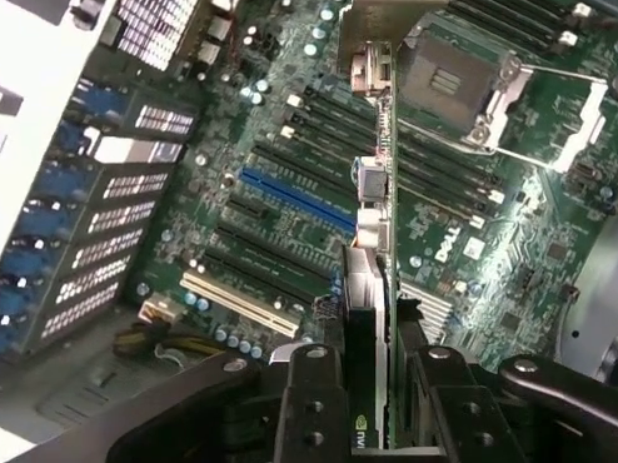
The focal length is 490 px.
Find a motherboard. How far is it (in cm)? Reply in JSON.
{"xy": [509, 192], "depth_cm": 34.2}
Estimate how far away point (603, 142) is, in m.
0.342
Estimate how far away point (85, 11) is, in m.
0.191
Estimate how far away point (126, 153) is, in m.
0.257
